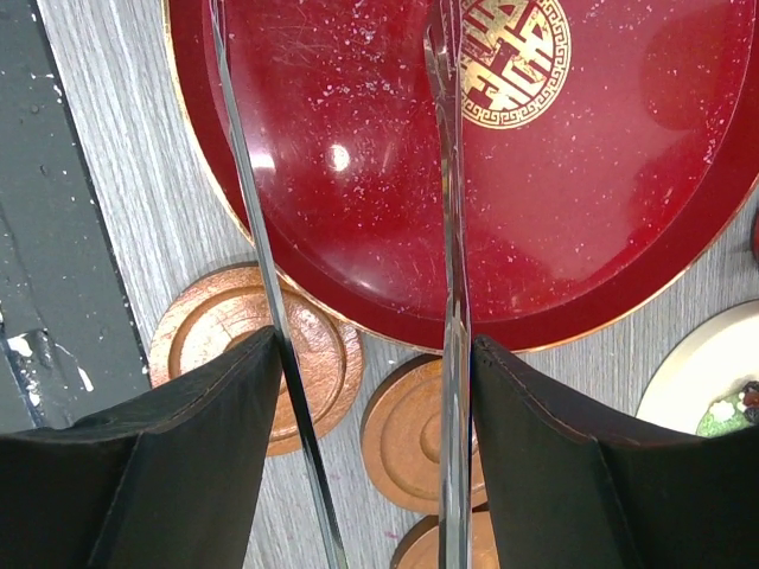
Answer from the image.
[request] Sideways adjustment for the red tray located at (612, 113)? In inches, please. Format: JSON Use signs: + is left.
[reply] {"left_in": -4.9}
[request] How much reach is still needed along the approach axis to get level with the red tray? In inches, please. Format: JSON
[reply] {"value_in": 5.6}
